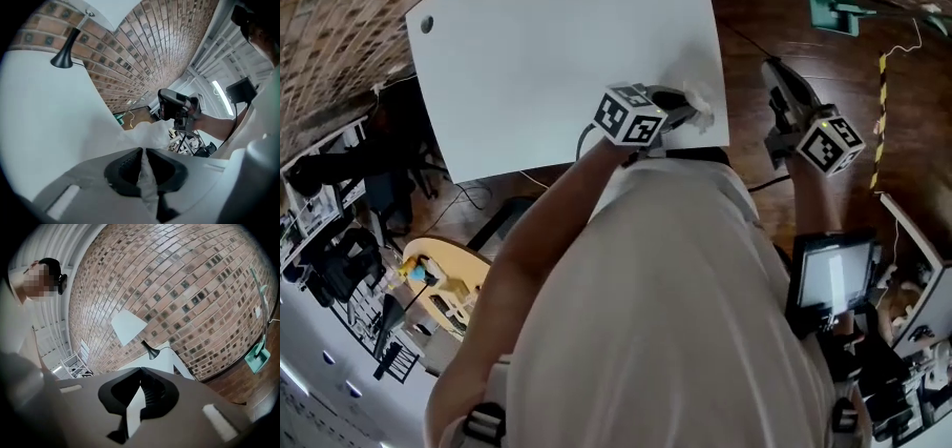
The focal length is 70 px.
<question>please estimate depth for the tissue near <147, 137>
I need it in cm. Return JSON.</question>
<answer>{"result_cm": 13.2}</answer>
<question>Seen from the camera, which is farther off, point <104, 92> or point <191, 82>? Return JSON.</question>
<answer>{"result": "point <191, 82>"}</answer>
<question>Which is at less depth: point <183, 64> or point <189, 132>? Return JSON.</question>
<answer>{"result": "point <189, 132>"}</answer>
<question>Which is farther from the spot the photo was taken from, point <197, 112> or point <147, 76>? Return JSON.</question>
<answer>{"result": "point <147, 76>"}</answer>
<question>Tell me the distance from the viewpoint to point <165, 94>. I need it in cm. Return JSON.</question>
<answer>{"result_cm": 17.8}</answer>
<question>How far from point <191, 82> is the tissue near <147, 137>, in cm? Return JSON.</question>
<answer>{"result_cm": 319.1}</answer>
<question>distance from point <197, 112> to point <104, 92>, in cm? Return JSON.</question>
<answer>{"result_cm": 72.8}</answer>
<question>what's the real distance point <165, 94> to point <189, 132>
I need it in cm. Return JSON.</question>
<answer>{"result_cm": 15.6}</answer>
